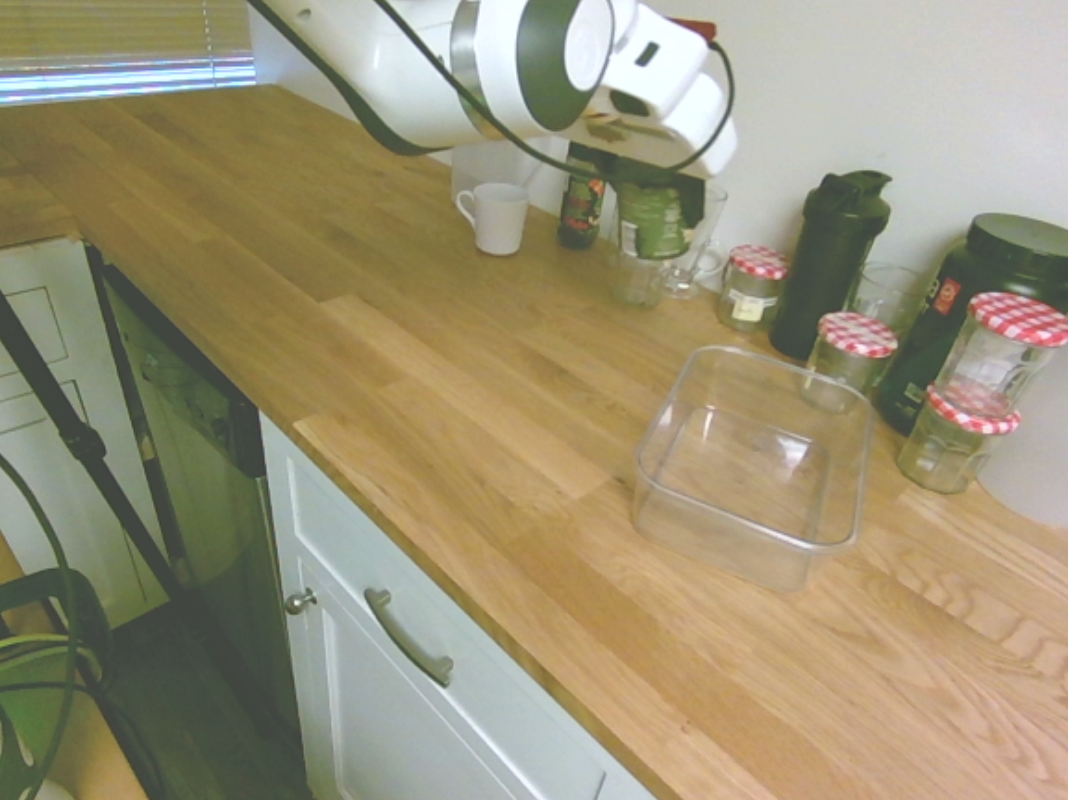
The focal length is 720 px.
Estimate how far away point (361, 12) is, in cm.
45.8
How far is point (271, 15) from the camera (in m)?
0.424
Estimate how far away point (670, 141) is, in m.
0.577
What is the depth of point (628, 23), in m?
0.520
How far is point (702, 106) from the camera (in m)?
0.538
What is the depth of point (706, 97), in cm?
53.7
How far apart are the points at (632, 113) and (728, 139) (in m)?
0.080
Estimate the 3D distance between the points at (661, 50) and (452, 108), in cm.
16.7
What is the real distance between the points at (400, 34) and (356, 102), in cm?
5.4
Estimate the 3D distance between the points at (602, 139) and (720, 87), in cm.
12.6
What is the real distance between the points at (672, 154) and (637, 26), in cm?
10.3
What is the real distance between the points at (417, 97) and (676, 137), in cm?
21.2
